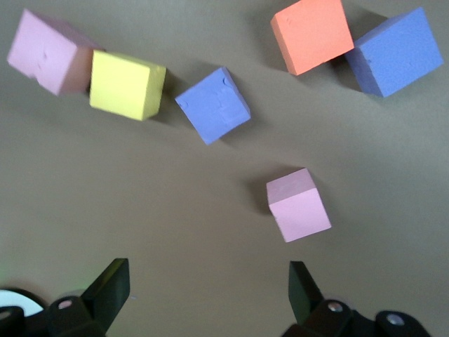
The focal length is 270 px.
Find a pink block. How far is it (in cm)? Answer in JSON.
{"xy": [297, 207], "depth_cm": 32.6}
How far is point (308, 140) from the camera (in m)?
0.36
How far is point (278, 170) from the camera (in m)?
0.38
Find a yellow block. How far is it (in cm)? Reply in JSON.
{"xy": [127, 84], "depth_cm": 29.3}
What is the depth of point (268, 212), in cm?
40.3
